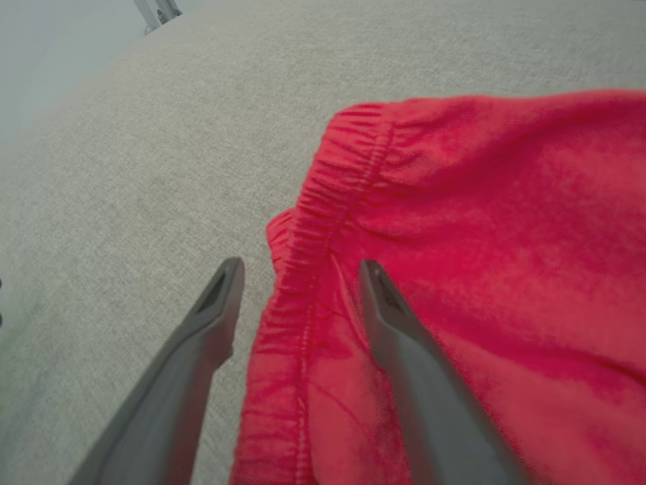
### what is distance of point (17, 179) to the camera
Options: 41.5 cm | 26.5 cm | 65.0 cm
26.5 cm

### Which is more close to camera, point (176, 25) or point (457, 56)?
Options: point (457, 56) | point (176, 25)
point (457, 56)

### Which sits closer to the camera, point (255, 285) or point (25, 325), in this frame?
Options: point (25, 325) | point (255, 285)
point (255, 285)

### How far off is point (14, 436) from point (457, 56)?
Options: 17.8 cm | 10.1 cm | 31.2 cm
31.2 cm

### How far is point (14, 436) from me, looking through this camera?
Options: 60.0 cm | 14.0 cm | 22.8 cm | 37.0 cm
14.0 cm

